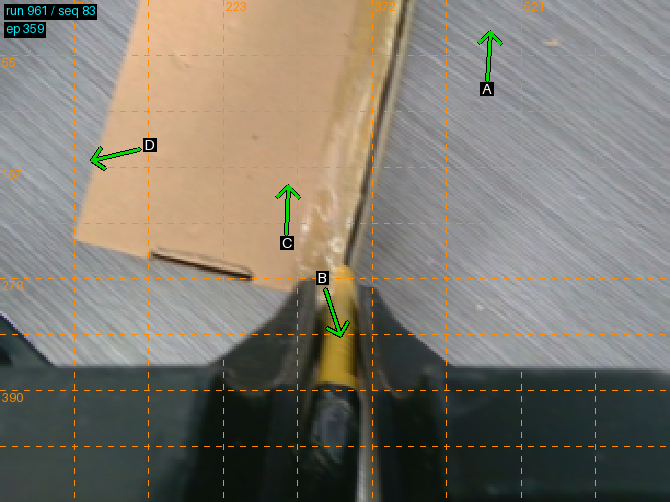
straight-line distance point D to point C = 5 in.
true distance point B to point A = 8 in.
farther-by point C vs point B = 4 in.
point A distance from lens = 9 in.
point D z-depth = 10 in.
